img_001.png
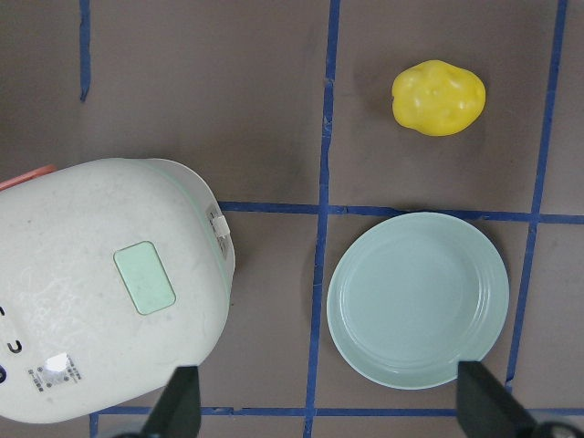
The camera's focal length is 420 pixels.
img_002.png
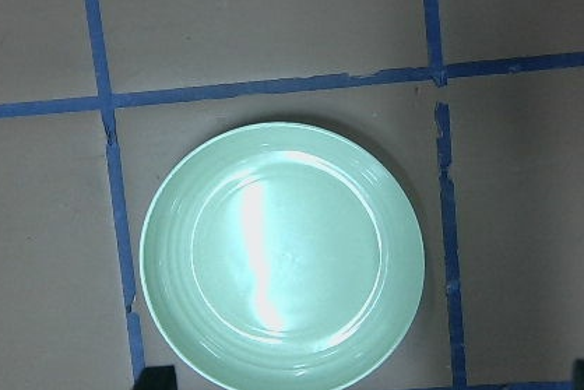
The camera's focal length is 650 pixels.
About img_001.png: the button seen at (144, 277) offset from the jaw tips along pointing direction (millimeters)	109
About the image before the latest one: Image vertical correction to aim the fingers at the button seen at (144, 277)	up
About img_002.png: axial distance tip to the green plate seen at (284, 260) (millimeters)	315
